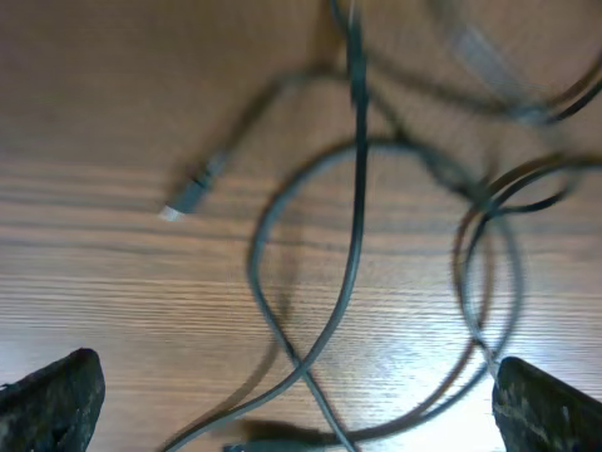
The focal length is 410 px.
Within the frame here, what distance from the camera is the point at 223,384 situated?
196 millimetres

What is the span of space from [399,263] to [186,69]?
0.411ft

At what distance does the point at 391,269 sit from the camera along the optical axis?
18.6 cm

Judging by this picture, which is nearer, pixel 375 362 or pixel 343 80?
pixel 343 80

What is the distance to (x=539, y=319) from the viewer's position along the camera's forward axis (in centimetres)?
19.2

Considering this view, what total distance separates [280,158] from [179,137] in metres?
0.044

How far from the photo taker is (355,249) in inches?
7.15

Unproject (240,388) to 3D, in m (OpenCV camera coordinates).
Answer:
(-0.029, 0.078, 0.197)

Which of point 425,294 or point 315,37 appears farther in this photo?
point 425,294

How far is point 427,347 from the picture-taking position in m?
0.194

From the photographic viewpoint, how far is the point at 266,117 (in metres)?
0.174

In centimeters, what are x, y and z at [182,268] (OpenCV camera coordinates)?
(-5.4, 1.9, 18.5)

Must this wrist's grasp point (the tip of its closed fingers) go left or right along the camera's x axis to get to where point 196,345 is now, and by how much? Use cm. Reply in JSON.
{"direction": "left", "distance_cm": 5.0}

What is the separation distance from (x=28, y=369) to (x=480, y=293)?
0.715 feet

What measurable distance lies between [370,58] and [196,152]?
0.084 meters

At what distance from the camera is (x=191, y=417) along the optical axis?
199 millimetres

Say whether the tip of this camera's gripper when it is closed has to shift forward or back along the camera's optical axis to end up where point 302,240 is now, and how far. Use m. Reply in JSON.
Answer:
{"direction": "forward", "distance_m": 0.089}

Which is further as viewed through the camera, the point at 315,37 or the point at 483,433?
the point at 483,433

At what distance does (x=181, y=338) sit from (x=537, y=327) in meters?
0.169

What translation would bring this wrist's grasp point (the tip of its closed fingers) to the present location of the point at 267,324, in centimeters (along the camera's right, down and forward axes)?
(-1.6, 1.1, 9.5)

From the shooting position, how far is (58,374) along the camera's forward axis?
79 millimetres

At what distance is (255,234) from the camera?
7.19 inches

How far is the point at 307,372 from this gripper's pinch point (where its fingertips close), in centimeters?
10.2

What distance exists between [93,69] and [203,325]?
0.121m

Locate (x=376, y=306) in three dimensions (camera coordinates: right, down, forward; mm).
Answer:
(35, 38, 190)
